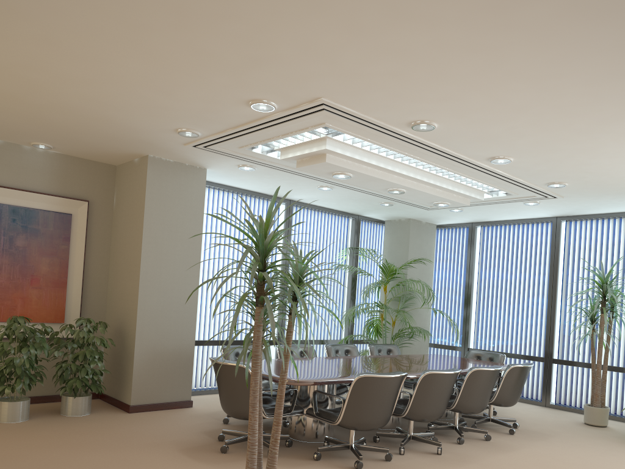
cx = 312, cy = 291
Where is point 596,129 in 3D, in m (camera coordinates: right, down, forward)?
(2.38, -1.36, 4.51)

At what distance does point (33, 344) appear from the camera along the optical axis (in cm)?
572

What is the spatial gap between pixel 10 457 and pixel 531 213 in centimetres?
762

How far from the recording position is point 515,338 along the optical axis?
29.8 ft

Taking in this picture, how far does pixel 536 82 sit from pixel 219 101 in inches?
95.0

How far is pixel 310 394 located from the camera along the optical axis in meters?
5.55

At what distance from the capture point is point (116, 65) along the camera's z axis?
383cm

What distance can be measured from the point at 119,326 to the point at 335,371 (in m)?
2.90

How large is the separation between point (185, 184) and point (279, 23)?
3.84 m

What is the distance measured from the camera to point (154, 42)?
3.44m

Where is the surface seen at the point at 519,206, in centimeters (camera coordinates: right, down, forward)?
(307, -126, 798)

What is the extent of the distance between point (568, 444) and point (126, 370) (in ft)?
17.2

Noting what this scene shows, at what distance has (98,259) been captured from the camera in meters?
6.92

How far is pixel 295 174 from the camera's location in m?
6.83

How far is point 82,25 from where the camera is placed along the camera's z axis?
10.8ft

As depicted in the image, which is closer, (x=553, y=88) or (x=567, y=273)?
(x=553, y=88)

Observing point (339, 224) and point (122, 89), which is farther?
point (339, 224)

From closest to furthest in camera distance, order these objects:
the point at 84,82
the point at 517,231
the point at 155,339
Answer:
the point at 84,82 → the point at 155,339 → the point at 517,231

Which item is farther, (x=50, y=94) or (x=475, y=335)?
(x=475, y=335)

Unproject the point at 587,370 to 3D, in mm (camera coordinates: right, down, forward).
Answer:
(4194, 1207, 8209)

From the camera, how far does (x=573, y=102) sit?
13.0 ft

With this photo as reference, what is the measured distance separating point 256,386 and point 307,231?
6.39 m

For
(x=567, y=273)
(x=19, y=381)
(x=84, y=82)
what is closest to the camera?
(x=84, y=82)
